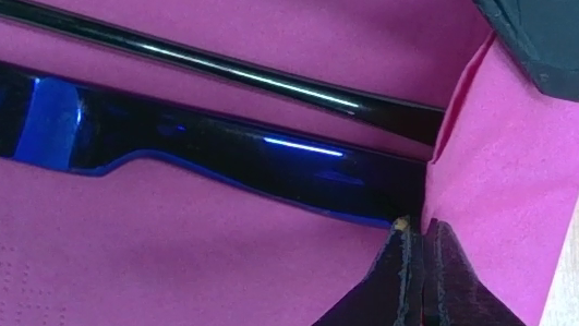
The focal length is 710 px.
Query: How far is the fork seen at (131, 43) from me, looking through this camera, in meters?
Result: Approximately 0.154 m.
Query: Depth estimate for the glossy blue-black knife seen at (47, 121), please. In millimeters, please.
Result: Roughly 154 mm.
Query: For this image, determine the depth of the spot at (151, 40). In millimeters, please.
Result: About 155 mm from the camera.
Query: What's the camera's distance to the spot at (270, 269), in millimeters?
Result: Approximately 166 mm.
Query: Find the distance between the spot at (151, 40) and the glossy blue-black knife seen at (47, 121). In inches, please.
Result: My estimate is 1.0 in.
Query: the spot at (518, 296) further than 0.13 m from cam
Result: yep
